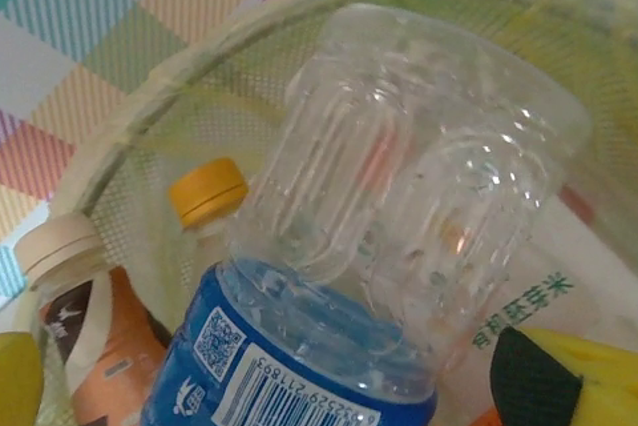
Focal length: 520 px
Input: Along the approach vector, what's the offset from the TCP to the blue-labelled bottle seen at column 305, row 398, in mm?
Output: approx. 12 mm
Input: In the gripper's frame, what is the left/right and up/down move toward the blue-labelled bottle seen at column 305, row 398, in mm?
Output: 9 mm to the right; 25 mm down
